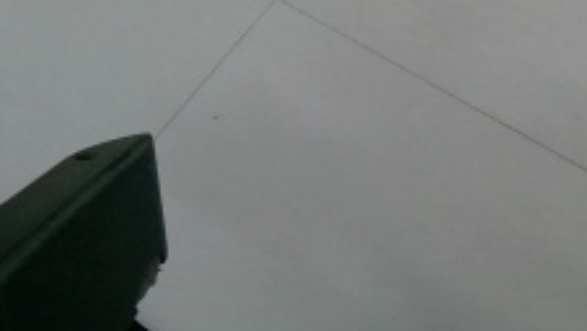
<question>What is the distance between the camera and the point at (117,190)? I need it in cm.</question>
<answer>8.6 centimetres.</answer>
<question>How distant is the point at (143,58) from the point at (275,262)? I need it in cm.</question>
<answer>8.6 centimetres.</answer>
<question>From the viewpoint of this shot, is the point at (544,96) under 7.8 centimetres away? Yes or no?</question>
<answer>No.</answer>
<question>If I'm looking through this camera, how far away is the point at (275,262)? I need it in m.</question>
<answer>0.171 metres.</answer>
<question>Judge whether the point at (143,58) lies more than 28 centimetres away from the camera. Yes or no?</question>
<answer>No.</answer>
